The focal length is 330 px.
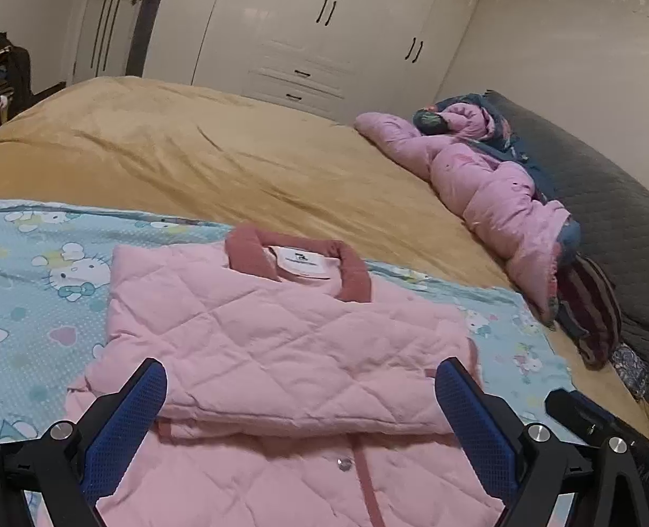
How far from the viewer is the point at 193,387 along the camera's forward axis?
0.247 m

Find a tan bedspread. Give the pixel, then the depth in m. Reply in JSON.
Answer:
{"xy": [192, 161], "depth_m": 0.698}

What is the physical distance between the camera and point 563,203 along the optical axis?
50.26 inches

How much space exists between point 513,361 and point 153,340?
2.095 ft

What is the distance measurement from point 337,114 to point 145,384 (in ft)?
9.068

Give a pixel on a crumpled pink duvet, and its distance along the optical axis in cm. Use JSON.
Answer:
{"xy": [488, 188], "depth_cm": 99.4}

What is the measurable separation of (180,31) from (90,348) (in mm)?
2421

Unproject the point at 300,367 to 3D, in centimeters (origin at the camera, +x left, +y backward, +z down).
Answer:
(2.2, -30.1, 9.8)

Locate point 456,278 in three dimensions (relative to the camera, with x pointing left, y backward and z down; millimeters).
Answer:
(-320, -753, 34)

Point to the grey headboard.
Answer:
(632, 214)

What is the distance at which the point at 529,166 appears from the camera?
1.352m

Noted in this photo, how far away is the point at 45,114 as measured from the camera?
2.064 feet

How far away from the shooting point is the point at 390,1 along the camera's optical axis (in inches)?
76.93

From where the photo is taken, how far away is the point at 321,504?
0.794 ft

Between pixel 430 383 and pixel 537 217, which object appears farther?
pixel 537 217

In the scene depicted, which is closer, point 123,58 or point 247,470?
point 247,470

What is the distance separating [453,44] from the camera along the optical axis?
227.9 cm

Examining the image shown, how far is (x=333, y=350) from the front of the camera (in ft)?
1.115

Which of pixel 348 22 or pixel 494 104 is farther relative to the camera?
pixel 348 22

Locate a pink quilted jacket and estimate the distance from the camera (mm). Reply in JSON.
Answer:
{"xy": [278, 360], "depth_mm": 300}

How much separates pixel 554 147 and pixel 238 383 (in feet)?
6.200
